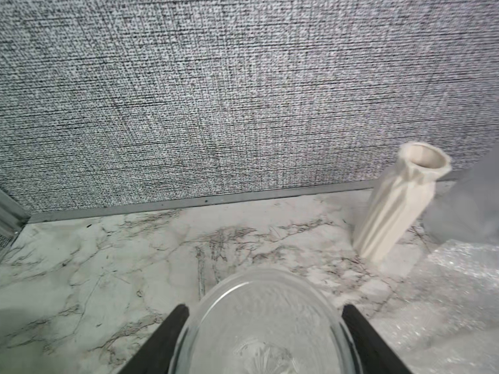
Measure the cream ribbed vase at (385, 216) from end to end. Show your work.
True span: about 17.8 cm
Edges: (359, 256), (433, 146)
Span in the image = sqrt((433 - 359)^2 + (256 - 146)^2) = 133 px
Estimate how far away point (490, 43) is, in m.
0.330
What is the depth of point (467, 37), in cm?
32.1
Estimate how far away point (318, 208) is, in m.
0.417
